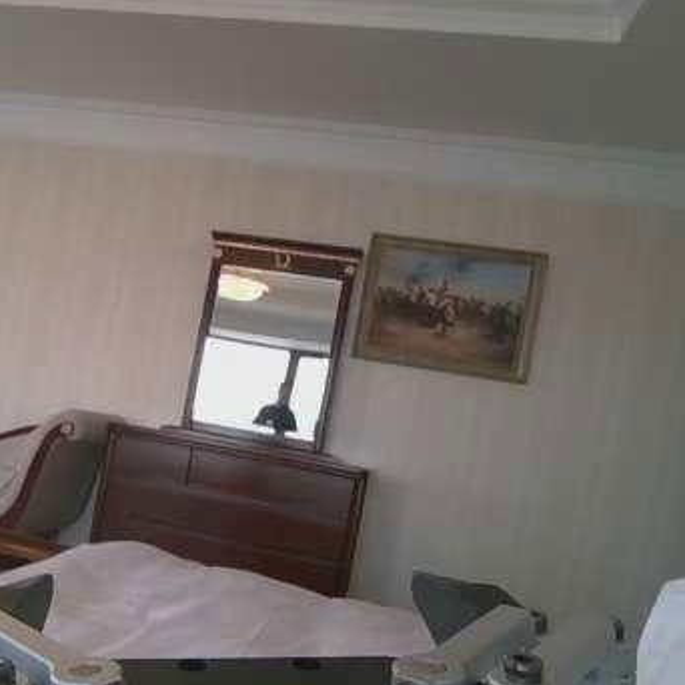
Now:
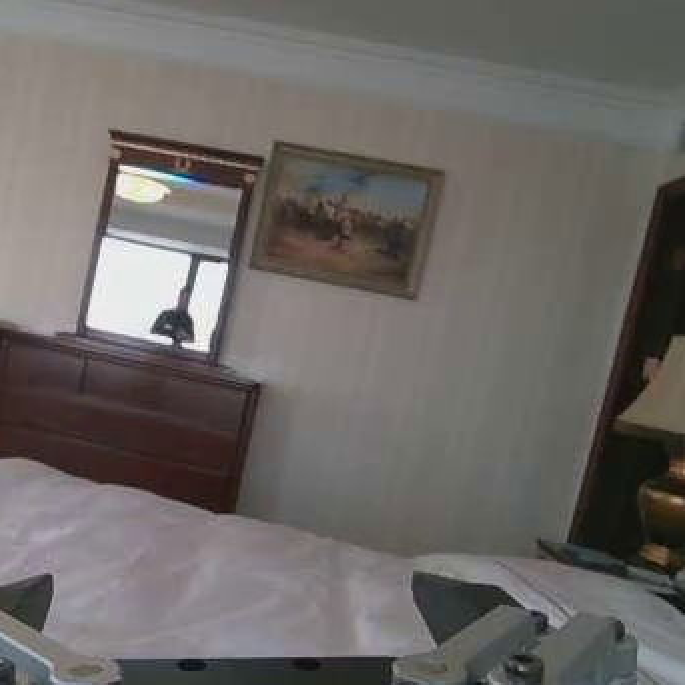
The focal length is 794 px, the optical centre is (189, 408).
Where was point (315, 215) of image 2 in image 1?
[417, 303]
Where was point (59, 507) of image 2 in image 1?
[174, 587]
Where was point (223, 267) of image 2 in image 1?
[323, 361]
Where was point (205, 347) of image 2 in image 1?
[309, 437]
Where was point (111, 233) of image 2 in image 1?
[213, 332]
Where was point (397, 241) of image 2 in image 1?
[502, 325]
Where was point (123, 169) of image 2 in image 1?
[224, 268]
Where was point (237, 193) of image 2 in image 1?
[336, 285]
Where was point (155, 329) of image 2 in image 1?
[257, 422]
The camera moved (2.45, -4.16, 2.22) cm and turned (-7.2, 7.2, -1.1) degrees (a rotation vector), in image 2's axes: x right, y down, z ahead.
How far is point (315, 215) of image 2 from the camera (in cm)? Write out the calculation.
Match in image 1: (417, 303)
Lens distortion: small
With the camera's turn undone = (417, 303) rotated by (7.2, -7.2, 1.1) degrees = (319, 207)
Shift in y = 207 − 215 = -8 px, too small to triangulate
Depth by eye ≈ 366.1 cm
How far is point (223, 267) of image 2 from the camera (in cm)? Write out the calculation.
Match in image 1: (323, 361)
Lens distortion: small
With the camera's turn undone = (323, 361) rotated by (7.2, -7.2, 1.1) degrees = (225, 262)
Shift in y = 262 − 267 = -5 px, too small to triangulate
Depth by eye ≈ 369.6 cm
